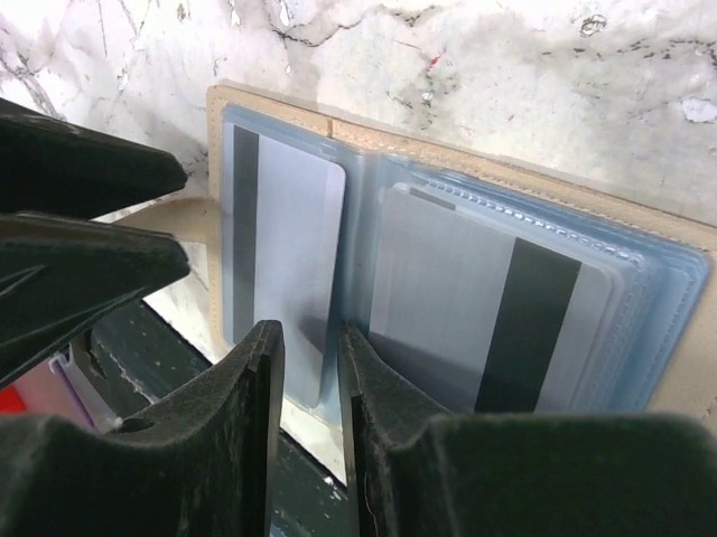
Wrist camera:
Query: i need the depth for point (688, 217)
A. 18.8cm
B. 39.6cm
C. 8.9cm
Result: C.
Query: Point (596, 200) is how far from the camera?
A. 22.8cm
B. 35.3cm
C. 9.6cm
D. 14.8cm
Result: C.
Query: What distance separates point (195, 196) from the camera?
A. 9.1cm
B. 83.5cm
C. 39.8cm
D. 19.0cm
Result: D.
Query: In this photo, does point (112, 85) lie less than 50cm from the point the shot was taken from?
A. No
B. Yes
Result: B.
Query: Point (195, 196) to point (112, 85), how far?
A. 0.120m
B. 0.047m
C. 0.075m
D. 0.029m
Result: C.
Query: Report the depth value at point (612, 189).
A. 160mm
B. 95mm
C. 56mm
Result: B.
